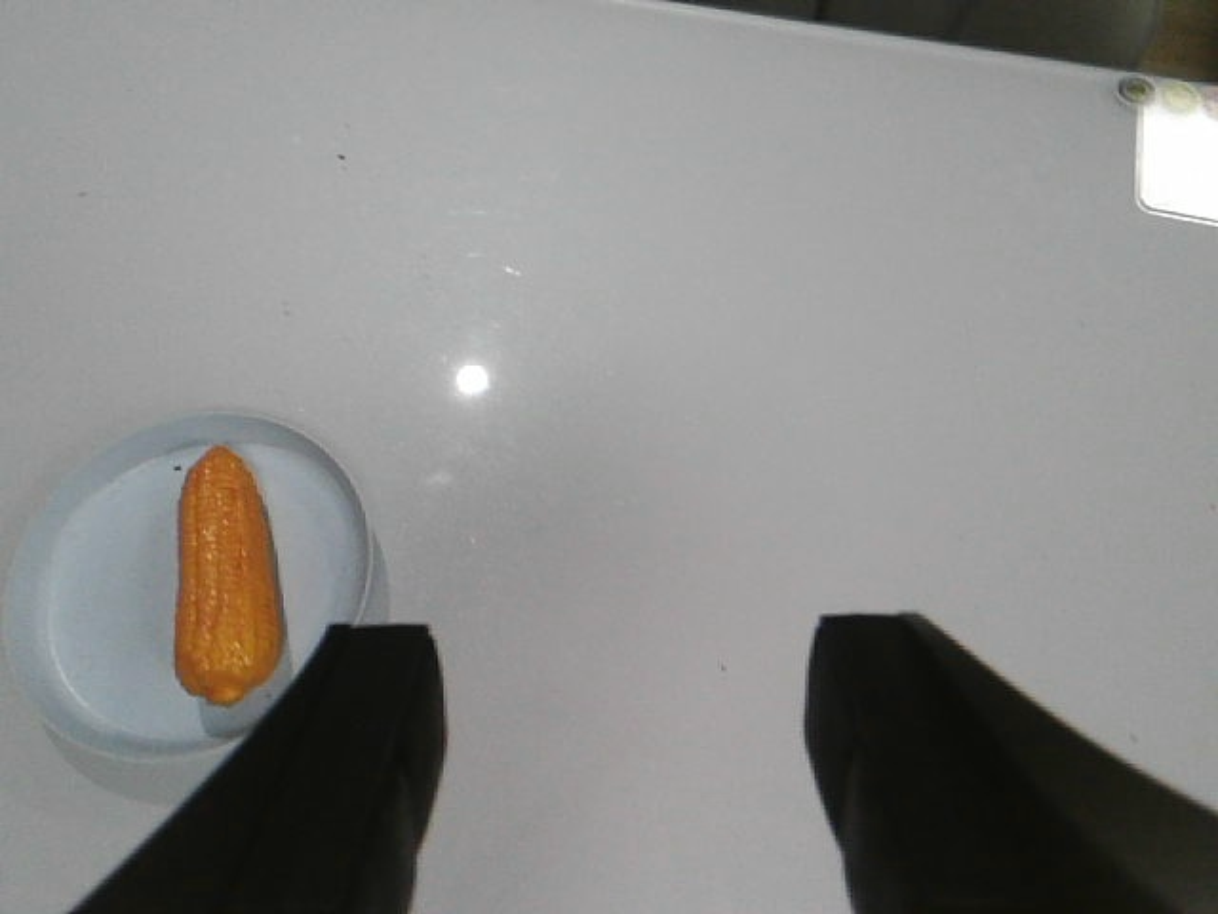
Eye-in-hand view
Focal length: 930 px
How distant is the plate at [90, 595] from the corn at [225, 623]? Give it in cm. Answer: The distance is about 10.1 cm.
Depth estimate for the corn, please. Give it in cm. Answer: It's 45.0 cm away.
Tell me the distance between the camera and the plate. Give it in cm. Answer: 49.7 cm, roughly.
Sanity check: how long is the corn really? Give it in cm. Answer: Probably 13.1 cm.
